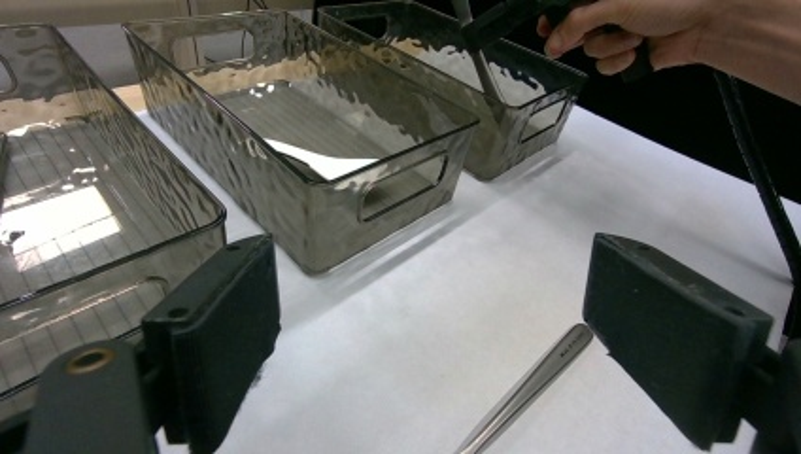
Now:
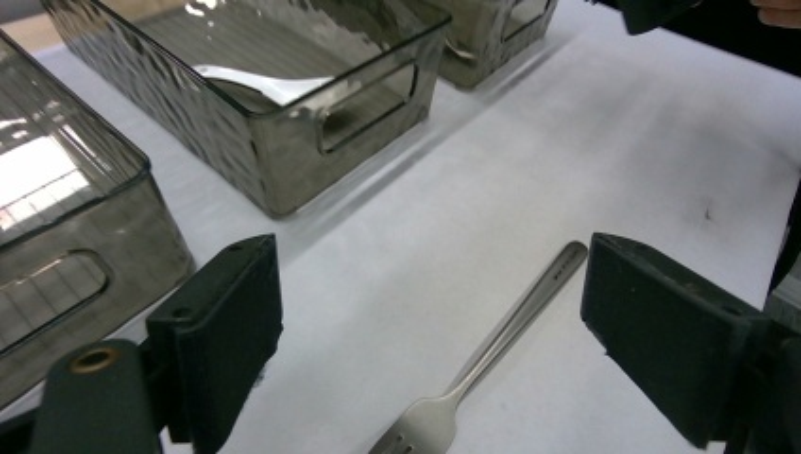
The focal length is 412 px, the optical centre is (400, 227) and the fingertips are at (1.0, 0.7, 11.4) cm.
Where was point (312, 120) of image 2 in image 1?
[357, 192]
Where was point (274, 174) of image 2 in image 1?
[317, 236]
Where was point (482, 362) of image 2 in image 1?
[492, 426]
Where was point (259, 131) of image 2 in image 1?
[314, 197]
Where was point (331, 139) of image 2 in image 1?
[366, 210]
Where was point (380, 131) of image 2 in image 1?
[409, 208]
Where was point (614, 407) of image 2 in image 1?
out of view
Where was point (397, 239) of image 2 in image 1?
[417, 305]
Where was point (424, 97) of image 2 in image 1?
[449, 183]
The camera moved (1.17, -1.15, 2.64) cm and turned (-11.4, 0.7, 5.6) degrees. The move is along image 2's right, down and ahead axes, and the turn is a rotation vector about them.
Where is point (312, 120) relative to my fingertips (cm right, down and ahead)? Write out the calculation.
Match in image 1: (357, 192)
Lens distortion: small
Corrected for the turn = (357, 192) rotated by (11.4, -0.7, -5.6) degrees = (343, 112)
Parallax in x = 343 - 312 = 31 px
Pixels from centre = 343 - 400 = -57 px
Depth = (focal length · move right - pixels from centre · move ahead) / parallax = (412 · 1.17 - (-57) · 2.64) / 31 = (482.04 - (-150.48)) / 31 = 632.52 / 31 = 20.4 cm
Right of the camera = (x - centre x) · depth / focal length = (312 - 400) · 20.4 / 412 = -4.4 cm
Down from the camera = (y - centre y) · depth / focal length = (120 - 227) · 20.4 / 412 = -5.3 cm
From the fingertips = (right, down, depth) - fingertips = (-4.4, -5.3, 20.4) - (1.0, 0.7, 11.4) = (-5.4, -6.0, 9.0) cm
Is that point where the fingertips would close? no
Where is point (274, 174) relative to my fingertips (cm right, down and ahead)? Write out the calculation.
Match in image 1: (317, 236)
Lens distortion: small
Corrected for the turn = (317, 236) rotated by (11.4, -0.7, -5.6) degrees = (308, 162)
Parallax in x = 308 - 274 = 34 px
Pixels from centre = 308 - 400 = -92 px
Depth = (focal length · move right - pixels from centre · move ahead) / parallax = (412 · 1.17 - (-92) · 2.64) / 34 = (482.04 - (-242.88)) / 34 = 724.92 / 34 = 21.3 cm
Right of the camera = (x - centre x) · depth / focal length = (274 - 400) · 21.3 / 412 = -6.5 cm
Down from the camera = (y - centre y) · depth / focal length = (174 - 227) · 21.3 / 412 = -2.7 cm
From the fingertips = (right, down, depth) - fingertips = (-6.5, -2.7, 21.3) - (1.0, 0.7, 11.4) = (-7.5, -3.4, 9.9) cm
Is that point where the fingertips would close? no
